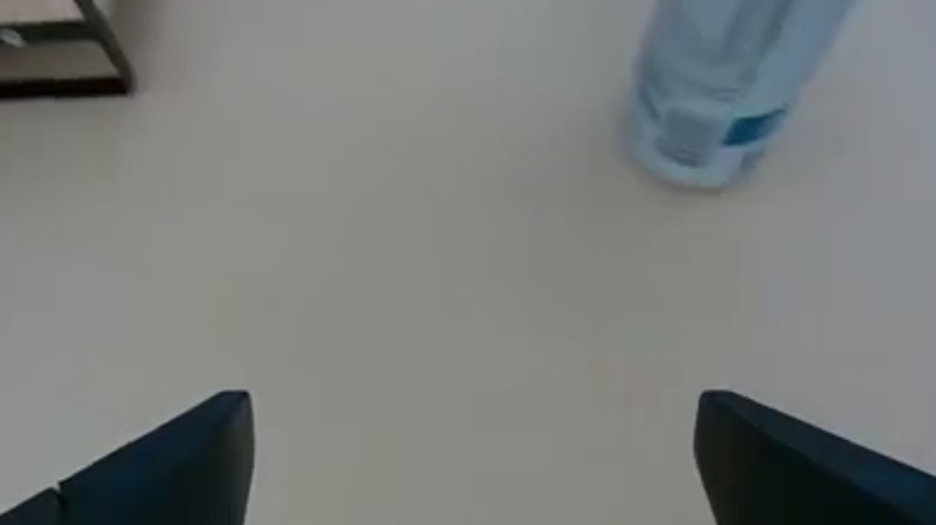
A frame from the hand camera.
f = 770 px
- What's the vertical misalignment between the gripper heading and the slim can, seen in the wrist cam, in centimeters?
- up: 5.4 centimeters
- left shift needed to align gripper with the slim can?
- no
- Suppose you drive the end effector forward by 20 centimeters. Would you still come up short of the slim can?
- no
